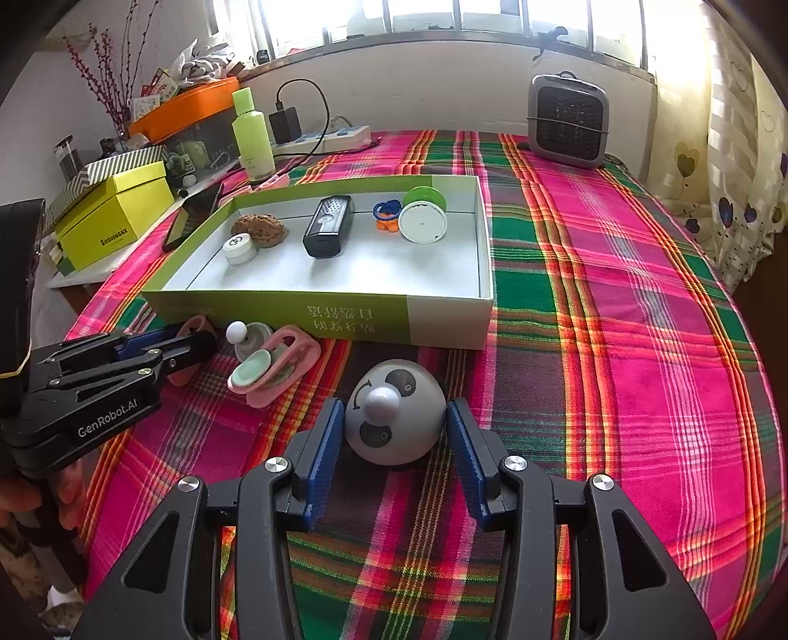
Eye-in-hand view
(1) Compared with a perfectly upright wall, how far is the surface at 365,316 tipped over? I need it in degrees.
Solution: 2
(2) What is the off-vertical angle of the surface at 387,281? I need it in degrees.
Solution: 88
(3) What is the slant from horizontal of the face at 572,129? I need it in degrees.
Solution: 86
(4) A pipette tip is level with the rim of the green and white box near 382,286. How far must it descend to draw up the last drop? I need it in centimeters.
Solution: 3.6
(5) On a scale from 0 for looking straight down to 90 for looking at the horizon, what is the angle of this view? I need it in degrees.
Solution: 43
